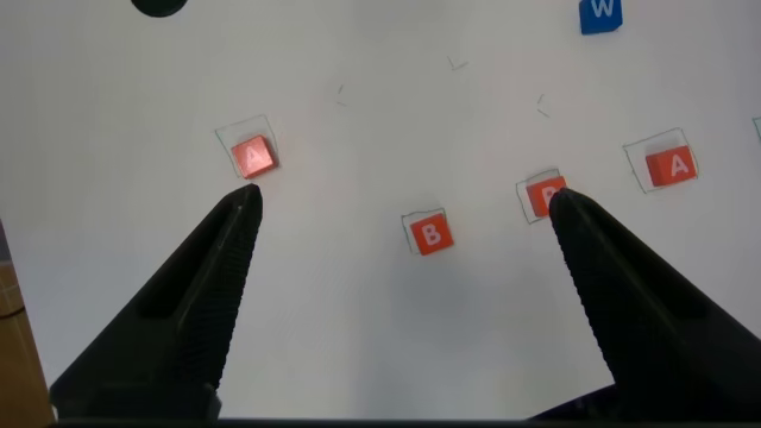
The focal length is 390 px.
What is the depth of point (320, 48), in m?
0.355
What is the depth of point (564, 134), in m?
0.354
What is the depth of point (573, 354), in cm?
35.2
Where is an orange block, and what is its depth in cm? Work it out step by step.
Position in the image: (432, 233)
Opposite edges: (414, 240), (448, 228)
Size in pixels = √((448 − 414)² + (240 − 228)²) = 36 px
Physical size ≈ 3.1 cm
Distance from the camera = focal length × physical size ÷ size in pixels = 390 × 3.1 ÷ 36 = 33.6 cm
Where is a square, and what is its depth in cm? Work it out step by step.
Position in the image: (255, 159)
Opposite edges: (238, 164), (270, 149)
Size in pixels = √((270 − 238)² + (164 − 149)²) = 35 px
Physical size ≈ 3.2 cm
Distance from the camera = focal length × physical size ÷ size in pixels = 390 × 3.2 ÷ 35 = 35.7 cm
